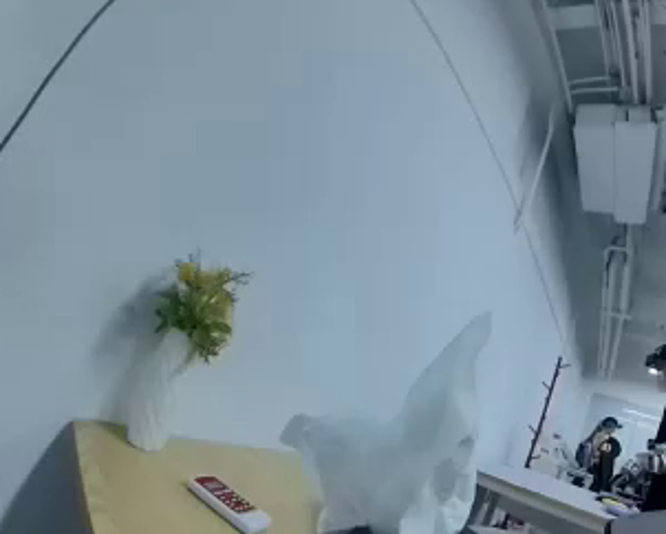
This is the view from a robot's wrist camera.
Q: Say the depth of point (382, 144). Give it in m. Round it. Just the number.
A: 0.96
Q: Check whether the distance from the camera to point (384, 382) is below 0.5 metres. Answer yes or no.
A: No.
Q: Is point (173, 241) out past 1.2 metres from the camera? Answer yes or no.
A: No.
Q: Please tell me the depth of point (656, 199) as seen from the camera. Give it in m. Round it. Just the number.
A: 1.81
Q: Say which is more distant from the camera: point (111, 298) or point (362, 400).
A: point (362, 400)
